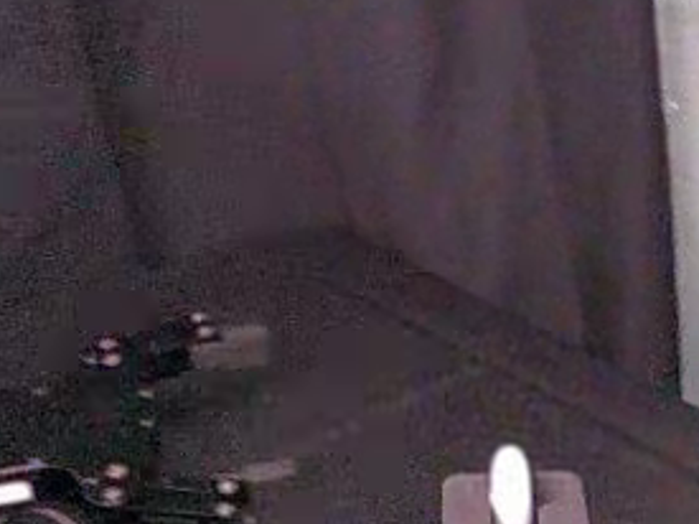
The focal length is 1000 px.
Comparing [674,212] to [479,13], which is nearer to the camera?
[479,13]

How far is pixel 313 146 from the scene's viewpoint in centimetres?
89.7

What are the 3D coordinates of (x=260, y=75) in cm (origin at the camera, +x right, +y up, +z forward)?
(-7.5, 16.0, 85.5)

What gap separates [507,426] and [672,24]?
449 millimetres

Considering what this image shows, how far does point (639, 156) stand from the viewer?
87.3 cm

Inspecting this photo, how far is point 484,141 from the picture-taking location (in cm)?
90.4

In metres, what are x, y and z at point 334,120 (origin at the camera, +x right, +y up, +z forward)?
(-0.013, 0.126, 0.889)

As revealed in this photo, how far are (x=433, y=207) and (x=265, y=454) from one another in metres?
0.381

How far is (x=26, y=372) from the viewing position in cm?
75.0

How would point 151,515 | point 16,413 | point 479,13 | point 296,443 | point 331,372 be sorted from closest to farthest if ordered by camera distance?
1. point 151,515
2. point 16,413
3. point 296,443
4. point 331,372
5. point 479,13

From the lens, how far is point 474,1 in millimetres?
854

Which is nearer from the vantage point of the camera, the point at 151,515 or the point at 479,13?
the point at 151,515

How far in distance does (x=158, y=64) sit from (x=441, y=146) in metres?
0.258

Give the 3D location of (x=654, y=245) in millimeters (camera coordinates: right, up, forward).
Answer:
(281, 15, 906)

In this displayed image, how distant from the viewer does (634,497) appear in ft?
1.679

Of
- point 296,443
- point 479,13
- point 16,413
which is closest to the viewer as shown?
point 16,413

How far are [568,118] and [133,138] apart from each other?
378mm

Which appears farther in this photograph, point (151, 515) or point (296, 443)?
point (296, 443)

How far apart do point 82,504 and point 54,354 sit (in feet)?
1.246

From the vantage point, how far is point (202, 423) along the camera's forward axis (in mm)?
643

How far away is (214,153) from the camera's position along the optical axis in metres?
0.870

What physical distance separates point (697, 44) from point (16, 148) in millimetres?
573

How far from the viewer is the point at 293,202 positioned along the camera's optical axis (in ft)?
2.991
